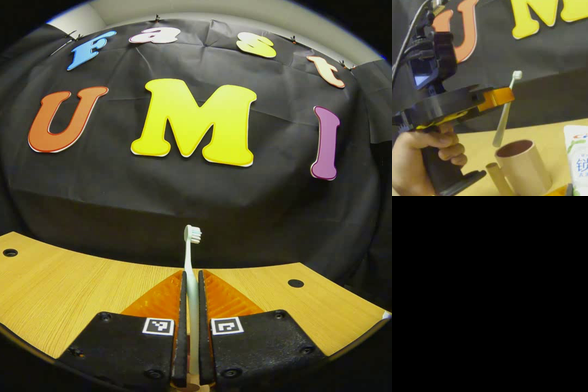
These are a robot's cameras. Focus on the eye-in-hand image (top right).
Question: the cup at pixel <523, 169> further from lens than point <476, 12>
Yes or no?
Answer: No.

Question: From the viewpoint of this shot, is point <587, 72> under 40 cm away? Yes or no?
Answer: No.

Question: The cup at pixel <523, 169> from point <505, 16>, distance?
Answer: My estimate is 65.2 cm.

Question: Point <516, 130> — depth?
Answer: It's about 80.8 cm away.

